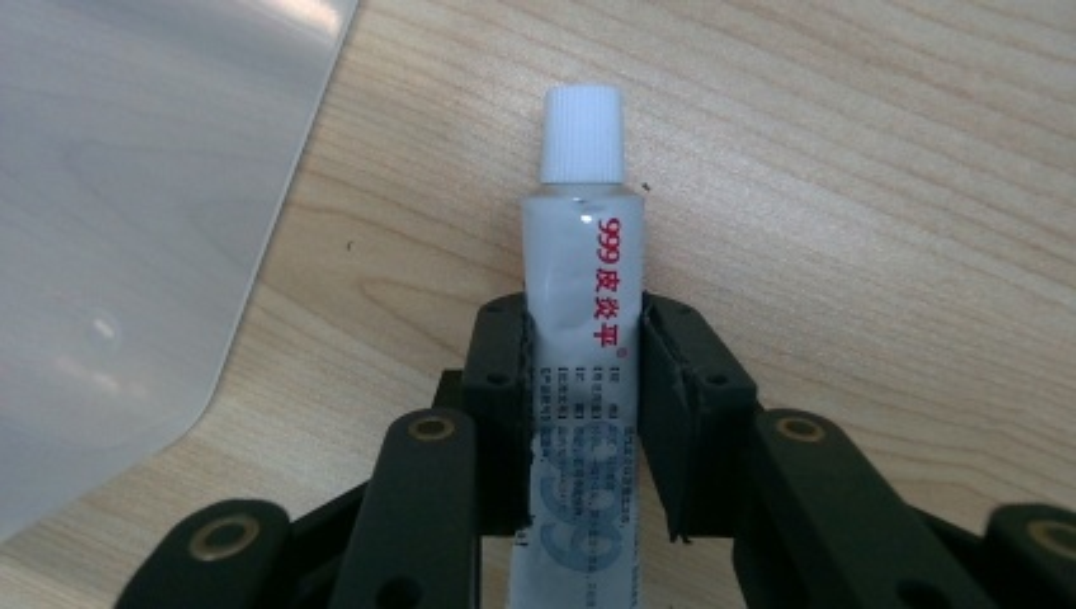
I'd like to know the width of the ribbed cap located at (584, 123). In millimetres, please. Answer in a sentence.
The true width of the ribbed cap located at (584, 123) is 11 mm.
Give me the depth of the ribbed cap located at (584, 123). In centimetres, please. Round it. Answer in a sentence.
The distance between the lens and the ribbed cap located at (584, 123) is 8 cm.
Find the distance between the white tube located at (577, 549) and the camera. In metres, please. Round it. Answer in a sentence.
The distance between the lens and the white tube located at (577, 549) is 0.09 m.
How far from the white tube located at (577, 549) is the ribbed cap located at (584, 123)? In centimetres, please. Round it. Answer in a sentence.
The vector from the ribbed cap located at (584, 123) to the white tube located at (577, 549) has a length of 6 cm.
